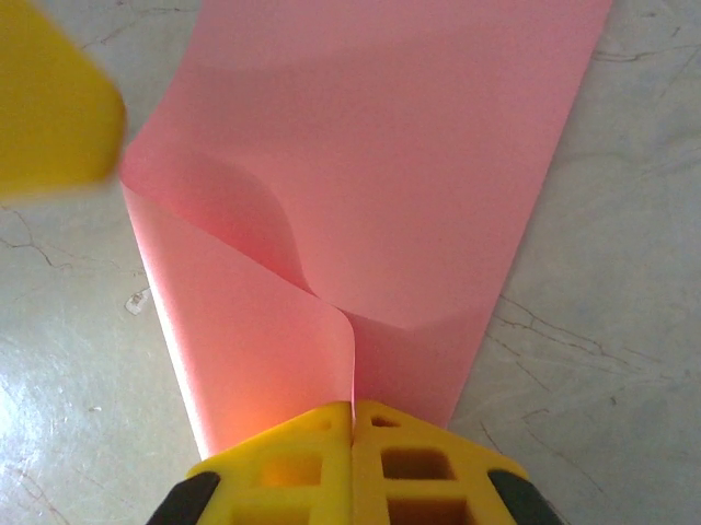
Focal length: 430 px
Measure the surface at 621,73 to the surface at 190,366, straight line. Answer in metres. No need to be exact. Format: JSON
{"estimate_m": 0.12}
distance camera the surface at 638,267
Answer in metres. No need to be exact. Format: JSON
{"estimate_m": 0.08}
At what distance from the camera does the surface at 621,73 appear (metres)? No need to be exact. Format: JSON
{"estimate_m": 0.08}
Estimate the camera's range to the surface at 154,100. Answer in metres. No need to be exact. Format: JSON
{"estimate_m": 0.12}
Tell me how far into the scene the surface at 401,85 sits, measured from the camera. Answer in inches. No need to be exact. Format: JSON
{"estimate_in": 4}
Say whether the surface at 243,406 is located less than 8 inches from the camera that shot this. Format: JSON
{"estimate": true}
